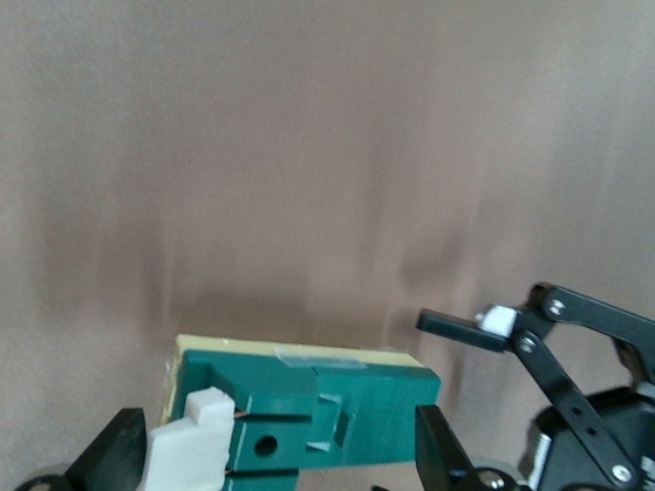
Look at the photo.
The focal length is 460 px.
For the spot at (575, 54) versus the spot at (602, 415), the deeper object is the spot at (575, 54).
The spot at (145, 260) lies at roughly 17.8 cm from the camera.
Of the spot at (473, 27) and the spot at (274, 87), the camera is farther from the spot at (473, 27).
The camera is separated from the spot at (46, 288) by 16.5 cm.
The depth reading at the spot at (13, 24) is 14.7 cm.
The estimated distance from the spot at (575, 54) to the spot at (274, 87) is 17.6 cm.
